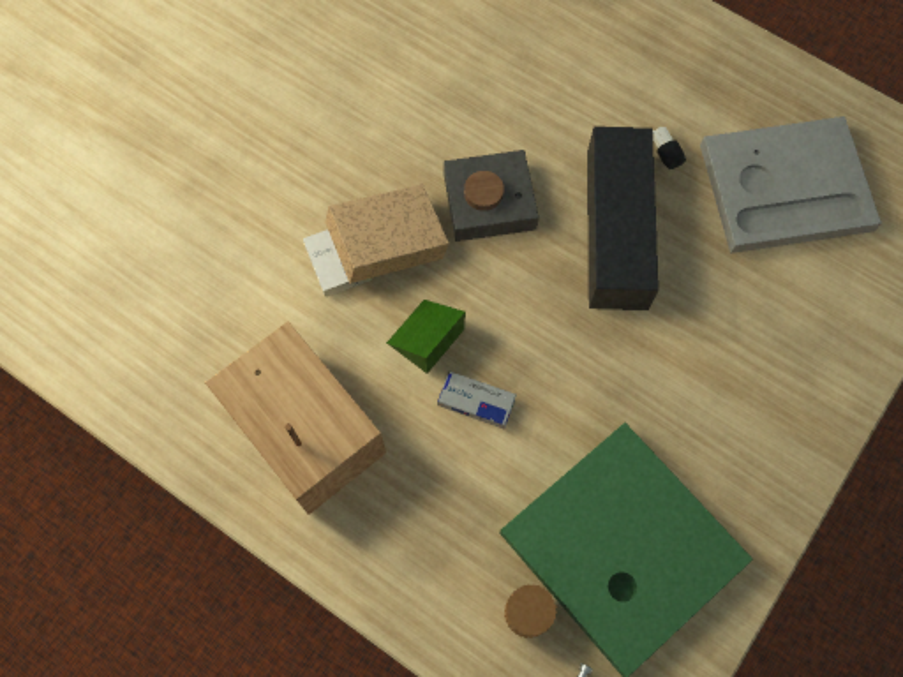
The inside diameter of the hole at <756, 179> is 1.1 in.
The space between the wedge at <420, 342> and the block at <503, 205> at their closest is 2.1 in.
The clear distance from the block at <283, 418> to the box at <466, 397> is 2.0 in.
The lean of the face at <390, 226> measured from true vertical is 77°.
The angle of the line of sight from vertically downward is 20°.
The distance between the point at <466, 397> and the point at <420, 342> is 2.0 in.
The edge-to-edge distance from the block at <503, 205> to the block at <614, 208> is 1.6 in.
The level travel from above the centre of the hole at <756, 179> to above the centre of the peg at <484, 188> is 8.5 in.
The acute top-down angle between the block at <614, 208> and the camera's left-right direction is 88°.
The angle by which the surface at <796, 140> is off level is 0°.
